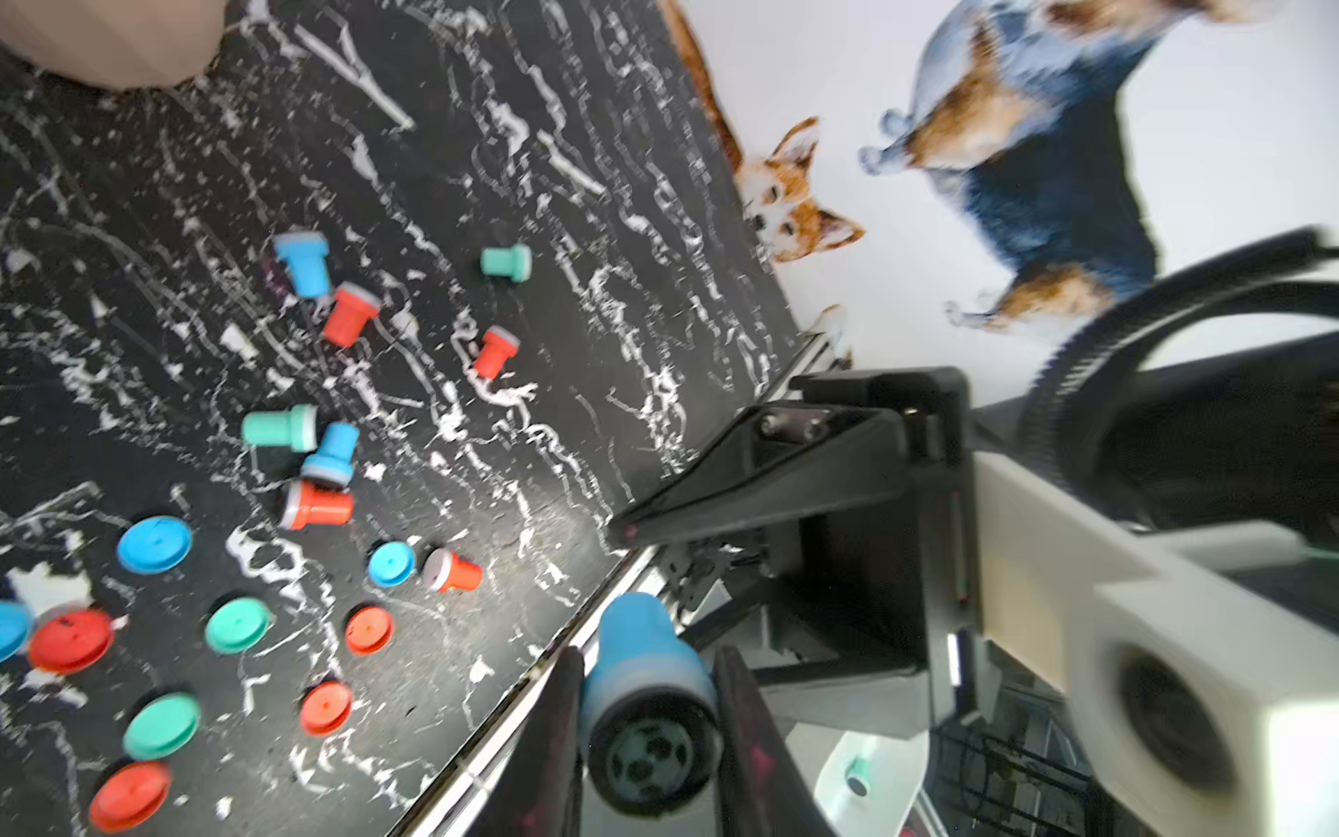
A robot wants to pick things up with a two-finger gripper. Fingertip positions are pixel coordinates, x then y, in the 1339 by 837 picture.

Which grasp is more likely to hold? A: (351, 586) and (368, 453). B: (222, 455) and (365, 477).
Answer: B

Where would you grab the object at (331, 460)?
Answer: [[282, 394], [320, 546]]

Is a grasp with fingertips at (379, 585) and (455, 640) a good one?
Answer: No

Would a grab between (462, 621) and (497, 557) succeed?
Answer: No

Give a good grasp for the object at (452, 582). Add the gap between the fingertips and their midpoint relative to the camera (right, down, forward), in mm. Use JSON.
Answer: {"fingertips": [[432, 608], [468, 542]], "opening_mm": 46, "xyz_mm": [-145, 110, 333]}

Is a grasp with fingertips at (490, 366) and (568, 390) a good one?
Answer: No

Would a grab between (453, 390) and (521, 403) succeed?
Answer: No

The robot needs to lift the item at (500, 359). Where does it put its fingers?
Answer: [[465, 345], [519, 368]]

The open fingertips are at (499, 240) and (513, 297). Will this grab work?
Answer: Yes

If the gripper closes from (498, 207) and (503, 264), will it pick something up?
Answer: No

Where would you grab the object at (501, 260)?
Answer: [[498, 239], [504, 296]]

